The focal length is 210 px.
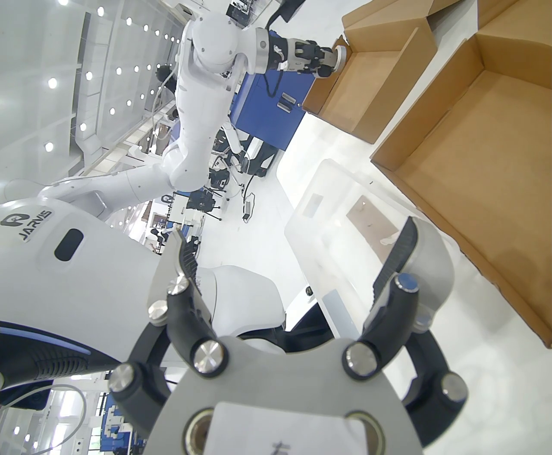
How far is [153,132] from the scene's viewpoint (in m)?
5.653

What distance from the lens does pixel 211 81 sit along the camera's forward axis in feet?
1.224

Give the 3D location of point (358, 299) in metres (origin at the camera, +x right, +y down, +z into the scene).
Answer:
(0.137, 0.151, 0.379)

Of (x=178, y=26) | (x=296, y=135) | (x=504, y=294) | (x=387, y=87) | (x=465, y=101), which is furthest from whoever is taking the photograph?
(x=178, y=26)

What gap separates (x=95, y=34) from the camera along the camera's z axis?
11.204 ft

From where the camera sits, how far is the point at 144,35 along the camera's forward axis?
14.988ft

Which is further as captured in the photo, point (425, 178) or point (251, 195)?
point (251, 195)

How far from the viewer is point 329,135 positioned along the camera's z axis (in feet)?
1.942

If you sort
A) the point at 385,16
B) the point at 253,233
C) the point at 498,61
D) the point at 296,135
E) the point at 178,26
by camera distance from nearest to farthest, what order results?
the point at 498,61
the point at 385,16
the point at 296,135
the point at 253,233
the point at 178,26

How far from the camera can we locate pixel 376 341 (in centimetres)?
6.0

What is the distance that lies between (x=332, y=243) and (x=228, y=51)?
42.2 cm

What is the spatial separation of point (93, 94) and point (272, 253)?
17.324 ft

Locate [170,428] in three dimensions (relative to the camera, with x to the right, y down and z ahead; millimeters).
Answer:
(-27, 50, 44)

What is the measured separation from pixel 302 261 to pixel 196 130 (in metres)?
0.353

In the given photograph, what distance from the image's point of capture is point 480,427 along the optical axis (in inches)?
7.92

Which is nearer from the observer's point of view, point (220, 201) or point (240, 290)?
point (240, 290)

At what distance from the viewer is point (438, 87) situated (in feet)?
0.965

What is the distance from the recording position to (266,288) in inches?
21.00

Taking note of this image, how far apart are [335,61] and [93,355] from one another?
70.0 cm

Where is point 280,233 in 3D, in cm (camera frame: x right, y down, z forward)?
(-3.1, 16.8, 226.2)

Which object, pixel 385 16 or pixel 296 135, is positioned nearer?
pixel 385 16

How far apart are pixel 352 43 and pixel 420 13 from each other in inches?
9.86

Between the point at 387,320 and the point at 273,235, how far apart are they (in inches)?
91.64
